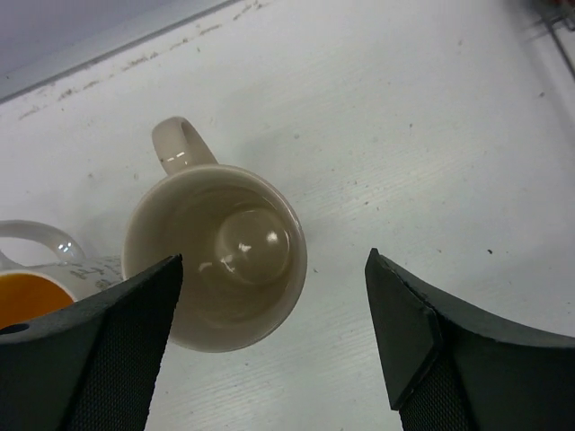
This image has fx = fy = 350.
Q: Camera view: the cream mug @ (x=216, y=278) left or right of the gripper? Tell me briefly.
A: The cream mug is positioned to the gripper's left.
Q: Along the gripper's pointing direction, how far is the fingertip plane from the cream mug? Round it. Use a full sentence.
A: The gripper's remaining advance to be level with the cream mug is 7 centimeters.
